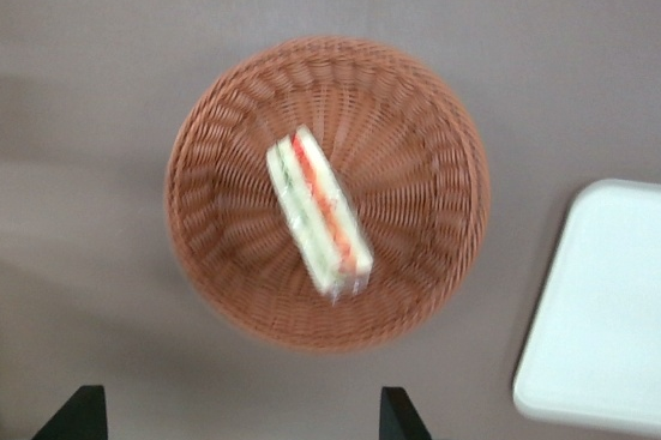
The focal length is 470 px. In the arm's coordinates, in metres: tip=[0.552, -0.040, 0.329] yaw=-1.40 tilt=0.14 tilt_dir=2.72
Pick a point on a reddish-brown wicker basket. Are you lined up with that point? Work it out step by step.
Reddish-brown wicker basket: pixel (218, 131)
Going straight down, the gripper lands at: (292, 206)
Offset right in the image ≈ -0.066 m
Offset up in the image ≈ 0.077 m
Image right, in the arm's axes = (cos(yaw), sin(yaw)) = (cos(-1.40), sin(-1.40)) = (0.170, -0.985)
Image up, in the arm's axes = (-sin(yaw), cos(yaw)) = (0.985, 0.170)
Move = offset right × image right + offset up × image up = -0.066 × (0.170, -0.985) + 0.077 × (0.985, 0.170) = (0.065, 0.078) m
Goal = tip + move = (0.552, -0.040) + (0.065, 0.078) = (0.617, 0.038) m
Length of the move = √(0.065² + 0.078²) = 0.102 m
Lined up (within 0.02 m)? 0.102 ≥ 0.02, so no
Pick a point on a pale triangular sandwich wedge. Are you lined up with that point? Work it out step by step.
Pale triangular sandwich wedge: pixel (319, 212)
Going straight down, the gripper lands at: (292, 206)
Offset right in the image ≈ 0.028 m
Offset up in the image ≈ 0.014 m
Image right, in the arm's axes = (cos(yaw), sin(yaw)) = (cos(-1.40), sin(-1.40)) = (0.170, -0.985)
Image up, in the arm's axes = (-sin(yaw), cos(yaw)) = (0.985, 0.170)
Move = offset right × image right + offset up × image up = 0.028 × (0.170, -0.985) + 0.014 × (0.985, 0.170) = (0.019, -0.025) m
Goal = tip + move = (0.552, -0.040) + (0.019, -0.025) = (0.571, -0.065) m
Length of the move = √(0.019² + (-0.025)²) = 0.031 m
Lined up (within 0.02 m)? 0.031 ≥ 0.02, so no
